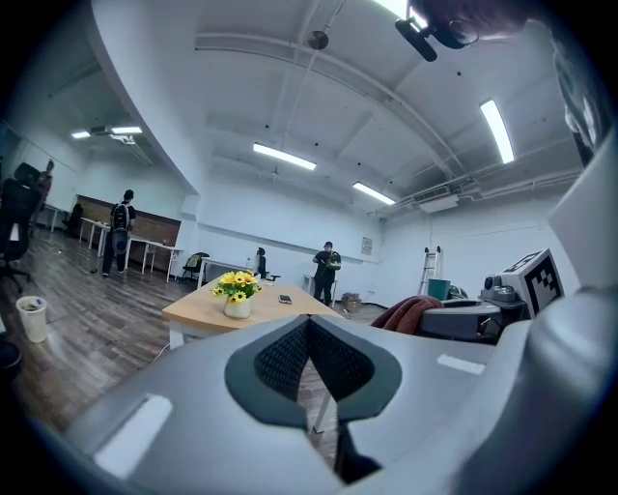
What's the distance from my viewpoint to the point at (318, 152)? (in meters) Just the number.
Answer: 2.87
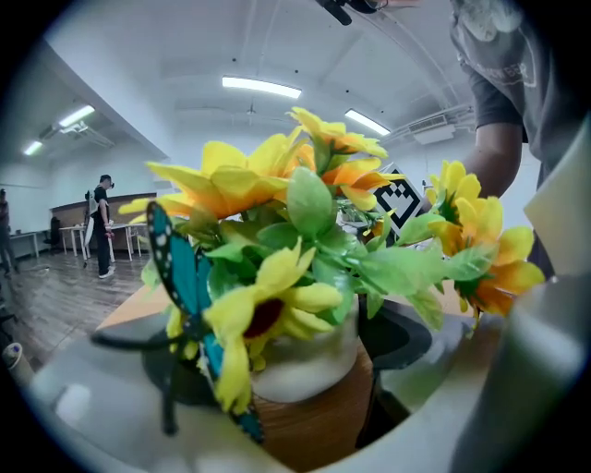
What's the distance from my viewpoint to the point at (398, 151)? (in meters) Just the number.
Answer: 3.13
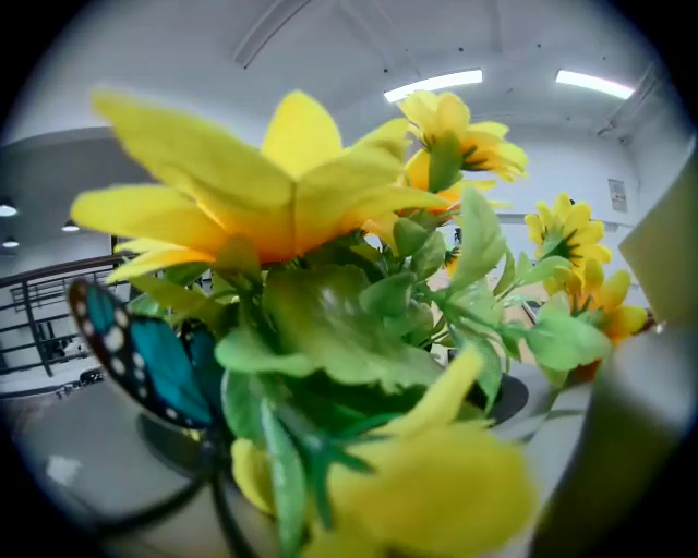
What's the distance from my viewpoint to the point at (376, 123)? (in meters) Just the number.
Answer: 2.41
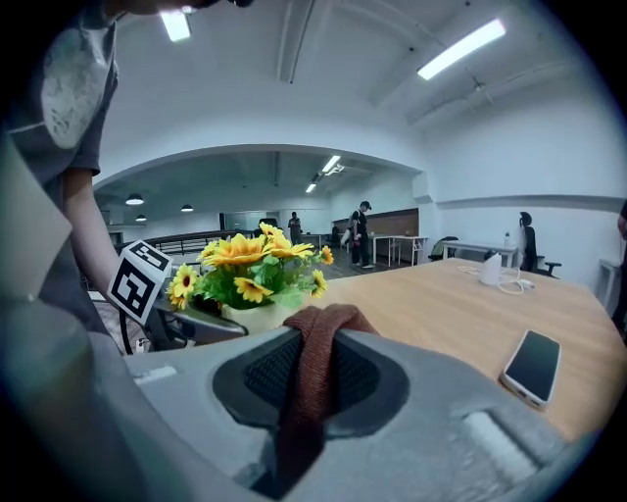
What's the distance from my viewpoint to the point at (298, 209)? (in meters) Just the number.
Answer: 5.31
